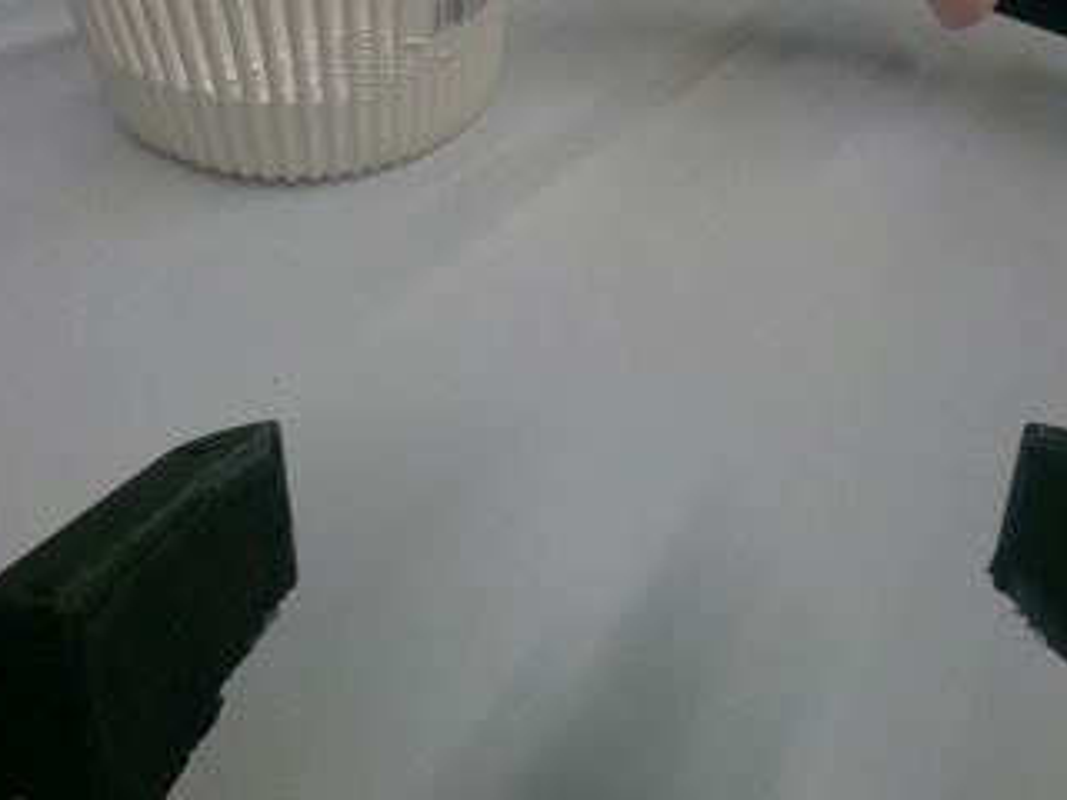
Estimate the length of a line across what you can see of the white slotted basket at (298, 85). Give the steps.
Real size ≈ 13.1 cm
Edges: (105, 90), (491, 90)
Size in the image = 491 - 105 = 386 px
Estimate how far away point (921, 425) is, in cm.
22.3
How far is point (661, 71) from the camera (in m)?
0.352
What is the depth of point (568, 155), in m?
0.290
